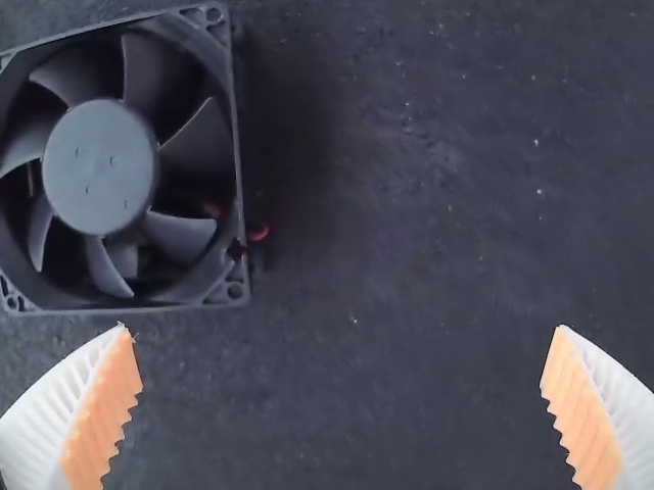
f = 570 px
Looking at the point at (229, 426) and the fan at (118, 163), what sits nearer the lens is the fan at (118, 163).
